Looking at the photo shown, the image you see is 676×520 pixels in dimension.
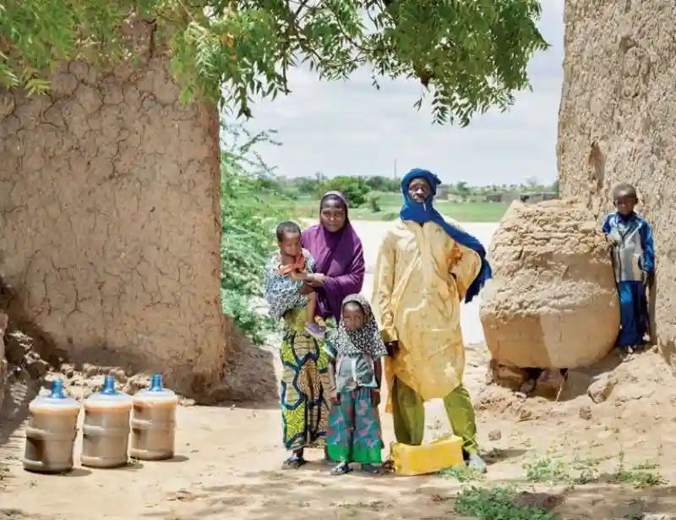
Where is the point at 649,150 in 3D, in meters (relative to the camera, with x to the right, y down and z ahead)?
(2.08, -0.73, 7.95)

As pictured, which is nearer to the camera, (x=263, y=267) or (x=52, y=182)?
(x=52, y=182)

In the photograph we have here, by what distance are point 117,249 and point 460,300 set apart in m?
2.94

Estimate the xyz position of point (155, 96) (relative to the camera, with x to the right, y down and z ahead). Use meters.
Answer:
(-1.32, -1.19, 8.67)

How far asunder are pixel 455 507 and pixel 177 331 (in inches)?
140

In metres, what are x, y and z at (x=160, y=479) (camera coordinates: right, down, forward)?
(-0.97, 1.21, 6.55)

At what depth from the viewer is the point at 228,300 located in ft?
39.0

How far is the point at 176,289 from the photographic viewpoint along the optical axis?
8711mm

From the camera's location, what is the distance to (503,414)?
27.8ft

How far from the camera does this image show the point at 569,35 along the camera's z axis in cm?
916

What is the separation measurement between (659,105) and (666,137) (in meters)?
0.25

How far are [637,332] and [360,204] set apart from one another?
24377mm

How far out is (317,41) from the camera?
567 cm

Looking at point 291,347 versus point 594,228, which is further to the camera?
point 594,228

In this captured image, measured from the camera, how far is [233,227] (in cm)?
1255

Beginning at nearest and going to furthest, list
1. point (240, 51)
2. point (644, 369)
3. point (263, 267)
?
1. point (240, 51)
2. point (644, 369)
3. point (263, 267)

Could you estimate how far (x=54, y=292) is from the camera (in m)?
8.65

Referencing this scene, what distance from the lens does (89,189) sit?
8.63 meters

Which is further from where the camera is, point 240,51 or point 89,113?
point 89,113

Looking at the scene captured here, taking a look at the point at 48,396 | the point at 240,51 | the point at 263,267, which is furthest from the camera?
the point at 263,267

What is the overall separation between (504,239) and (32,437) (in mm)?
3820

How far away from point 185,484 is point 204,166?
9.83 ft

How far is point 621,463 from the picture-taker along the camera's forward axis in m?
6.43
